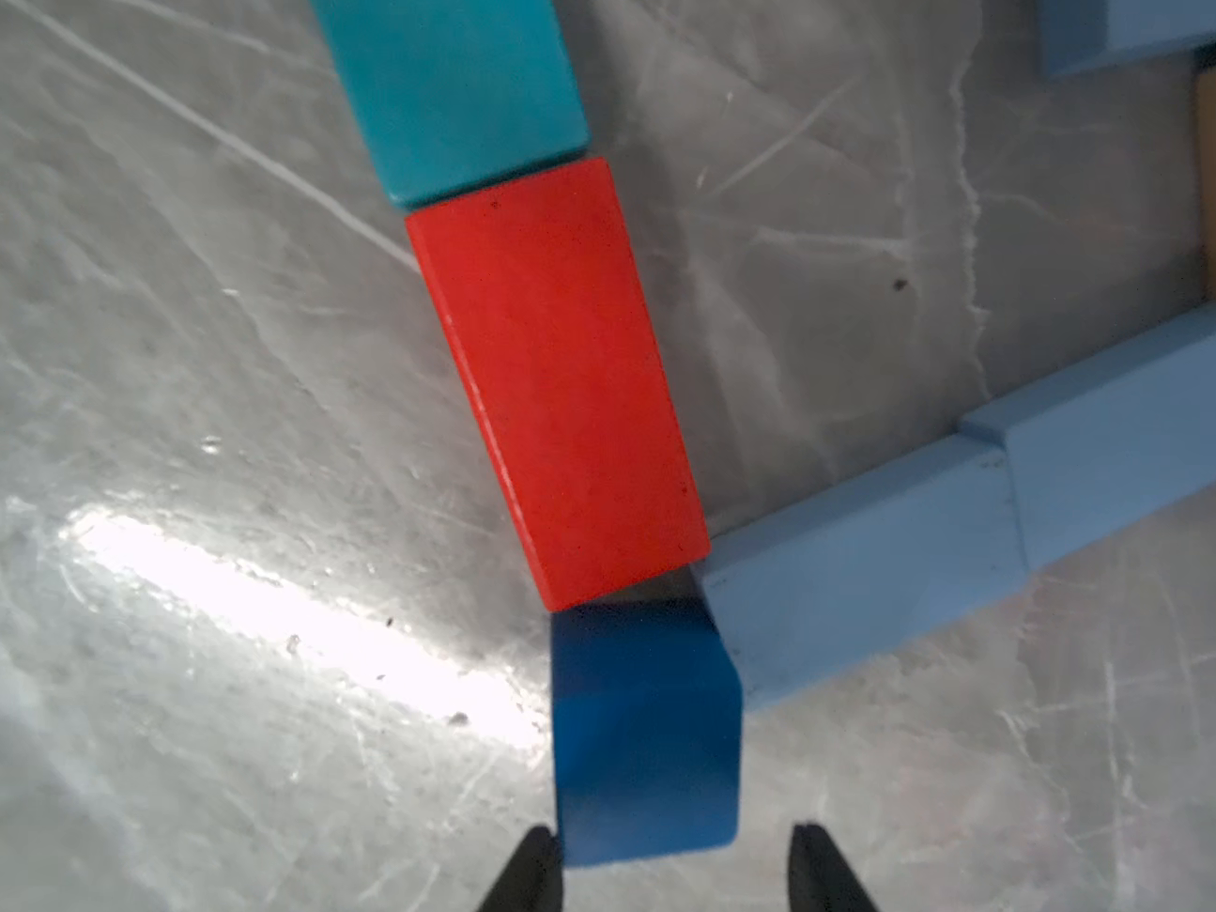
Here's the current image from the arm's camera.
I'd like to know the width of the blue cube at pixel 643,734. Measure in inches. 1.1 in
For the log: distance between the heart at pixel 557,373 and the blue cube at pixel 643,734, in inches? 2.0 in
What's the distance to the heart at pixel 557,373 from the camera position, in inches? 3.7 in
